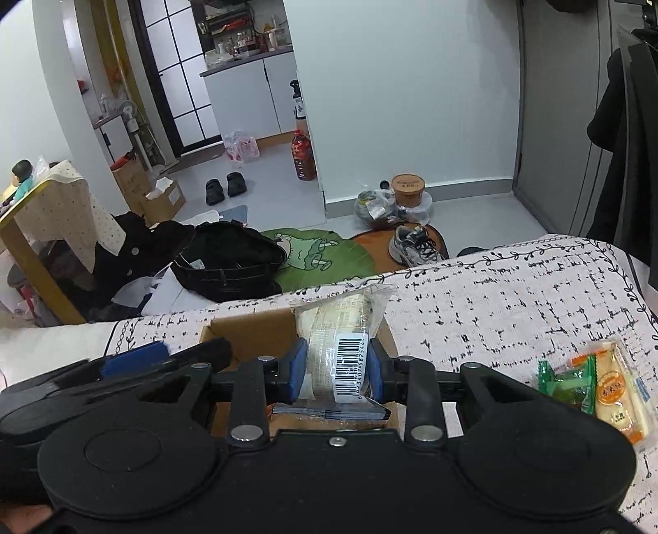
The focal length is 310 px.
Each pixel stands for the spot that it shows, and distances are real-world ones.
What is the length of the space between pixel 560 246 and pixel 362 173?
3.380ft

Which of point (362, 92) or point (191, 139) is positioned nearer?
point (362, 92)

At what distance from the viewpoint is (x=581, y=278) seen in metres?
0.297

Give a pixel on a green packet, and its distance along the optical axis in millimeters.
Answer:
(569, 384), 182 millimeters

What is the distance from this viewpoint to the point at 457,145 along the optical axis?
3.885 ft

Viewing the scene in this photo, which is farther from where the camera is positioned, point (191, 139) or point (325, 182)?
point (191, 139)

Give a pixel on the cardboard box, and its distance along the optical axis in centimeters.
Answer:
(246, 328), 26.3 centimeters

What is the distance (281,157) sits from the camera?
2.031 meters

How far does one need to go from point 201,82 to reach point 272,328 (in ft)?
9.679

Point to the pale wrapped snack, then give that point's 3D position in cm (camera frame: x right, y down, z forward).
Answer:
(341, 328), at (0.1, 2.6, 13.7)

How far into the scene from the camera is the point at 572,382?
18.1 centimetres

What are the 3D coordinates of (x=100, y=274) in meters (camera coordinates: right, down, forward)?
(-0.973, 0.017, 0.985)

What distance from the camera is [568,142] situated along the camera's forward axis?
810mm

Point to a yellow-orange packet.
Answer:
(619,390)

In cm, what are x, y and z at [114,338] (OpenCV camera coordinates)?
(-35.8, 10.9, 38.9)

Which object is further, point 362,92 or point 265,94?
point 265,94

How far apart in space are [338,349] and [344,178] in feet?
4.089

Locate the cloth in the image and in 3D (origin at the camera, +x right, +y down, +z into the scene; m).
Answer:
(513,296), at (0.201, 0.030, 0.310)

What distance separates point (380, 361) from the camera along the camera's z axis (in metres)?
0.105

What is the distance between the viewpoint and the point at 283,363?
0.102m

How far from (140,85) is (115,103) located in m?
0.337

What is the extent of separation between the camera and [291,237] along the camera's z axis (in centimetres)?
130.0
